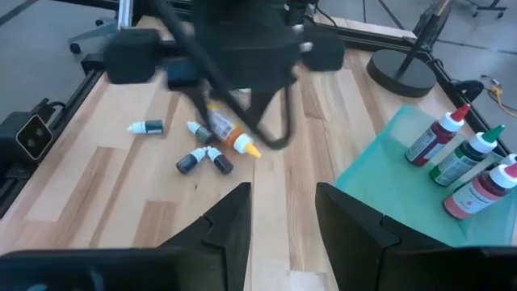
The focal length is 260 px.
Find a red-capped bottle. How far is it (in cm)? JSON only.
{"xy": [439, 134], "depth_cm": 38.4}
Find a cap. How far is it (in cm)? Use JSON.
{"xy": [503, 174], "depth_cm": 31.5}
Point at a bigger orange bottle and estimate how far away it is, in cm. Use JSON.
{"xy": [229, 132], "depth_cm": 37.7}
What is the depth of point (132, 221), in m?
0.303
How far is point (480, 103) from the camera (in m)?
2.290
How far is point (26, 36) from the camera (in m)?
1.860
